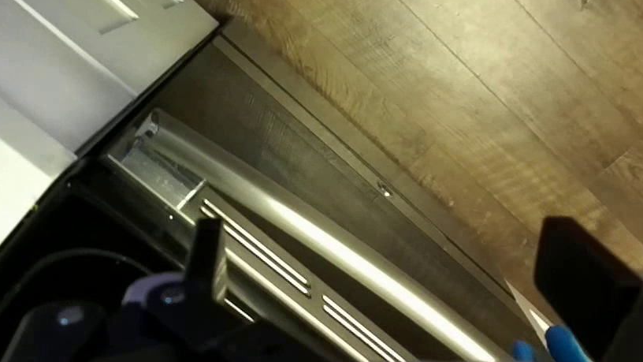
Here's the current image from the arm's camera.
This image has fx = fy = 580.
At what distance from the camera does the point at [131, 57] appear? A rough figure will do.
59 cm
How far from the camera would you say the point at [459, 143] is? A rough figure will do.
132 cm
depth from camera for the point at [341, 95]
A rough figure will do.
127 cm
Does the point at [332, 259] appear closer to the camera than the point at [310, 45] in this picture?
yes
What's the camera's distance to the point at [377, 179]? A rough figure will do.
103 cm
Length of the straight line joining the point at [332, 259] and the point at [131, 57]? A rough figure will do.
32 cm
